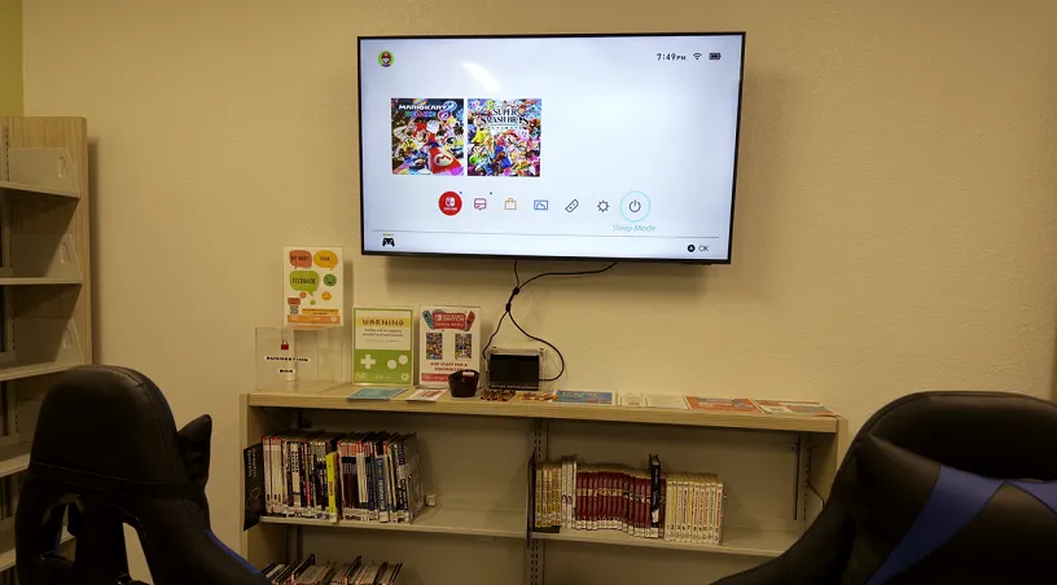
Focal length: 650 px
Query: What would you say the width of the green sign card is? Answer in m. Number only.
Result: 0.21
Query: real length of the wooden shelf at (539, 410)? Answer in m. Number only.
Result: 1.79
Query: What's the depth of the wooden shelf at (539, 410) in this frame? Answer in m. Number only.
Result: 1.98
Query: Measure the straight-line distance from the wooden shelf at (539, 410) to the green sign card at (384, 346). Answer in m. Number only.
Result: 0.59
